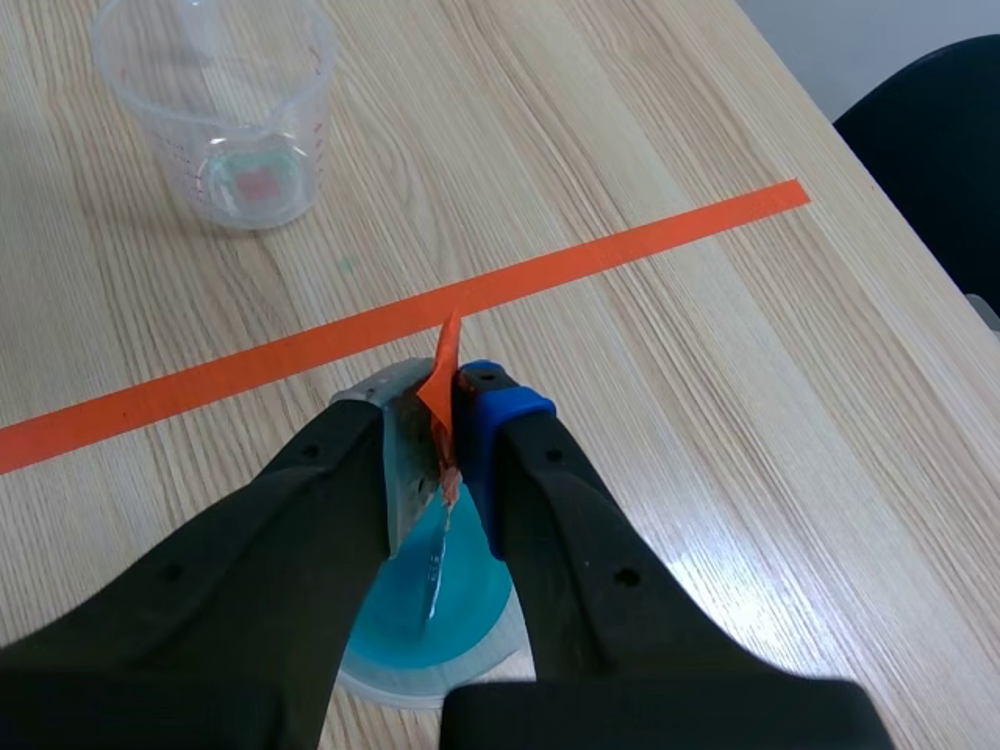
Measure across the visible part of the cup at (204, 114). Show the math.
Actual size ≈ 7.7 cm
Opposite edges: (133, 114), (328, 114)
Apparent size = 328 - 133 = 195 px
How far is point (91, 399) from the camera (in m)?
0.27
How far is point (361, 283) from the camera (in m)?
0.32
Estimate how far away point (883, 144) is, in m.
0.48
